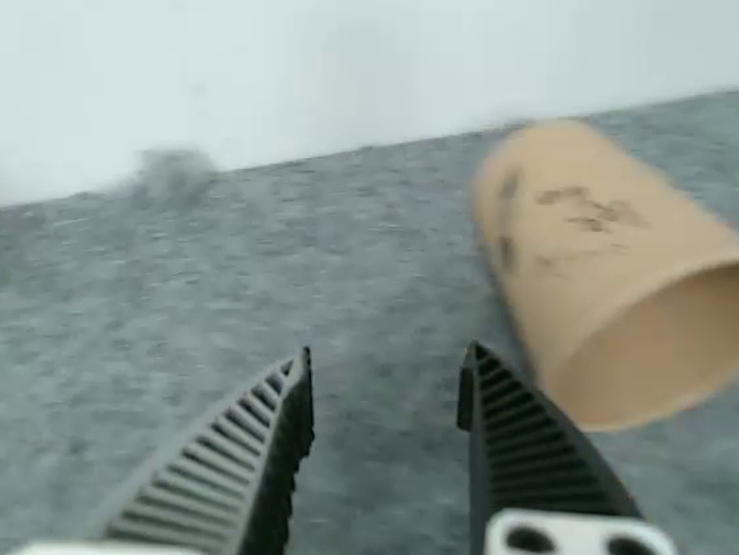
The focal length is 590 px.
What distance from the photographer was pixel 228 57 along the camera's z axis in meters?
0.264

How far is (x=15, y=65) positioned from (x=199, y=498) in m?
0.239

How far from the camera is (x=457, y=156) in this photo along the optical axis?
0.289m

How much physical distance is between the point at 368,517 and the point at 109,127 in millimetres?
213

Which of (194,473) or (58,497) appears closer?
(194,473)

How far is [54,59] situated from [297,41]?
10.2cm

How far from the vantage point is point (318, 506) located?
0.174 m

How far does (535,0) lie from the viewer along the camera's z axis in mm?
263

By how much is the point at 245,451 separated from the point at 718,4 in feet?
0.990

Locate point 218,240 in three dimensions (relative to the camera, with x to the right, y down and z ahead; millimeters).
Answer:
(-67, -16, 265)

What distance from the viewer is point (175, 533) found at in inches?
3.12

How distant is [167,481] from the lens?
0.289 ft

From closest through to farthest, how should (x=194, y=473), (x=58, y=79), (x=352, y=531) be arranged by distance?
(x=194, y=473), (x=352, y=531), (x=58, y=79)

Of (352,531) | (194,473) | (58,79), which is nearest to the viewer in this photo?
(194,473)

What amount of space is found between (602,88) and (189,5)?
20.6cm

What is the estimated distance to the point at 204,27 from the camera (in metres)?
0.253

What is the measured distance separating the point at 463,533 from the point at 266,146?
0.209m

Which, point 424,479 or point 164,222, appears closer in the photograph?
point 424,479

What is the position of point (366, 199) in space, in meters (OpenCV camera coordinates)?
(-0.001, -0.036, 0.275)

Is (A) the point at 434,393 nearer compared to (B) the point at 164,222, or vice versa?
(A) the point at 434,393

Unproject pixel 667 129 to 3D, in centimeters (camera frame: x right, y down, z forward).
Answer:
(14.5, -7.2, 28.8)

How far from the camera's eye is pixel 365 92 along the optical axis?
0.289 metres

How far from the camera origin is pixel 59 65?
0.254m
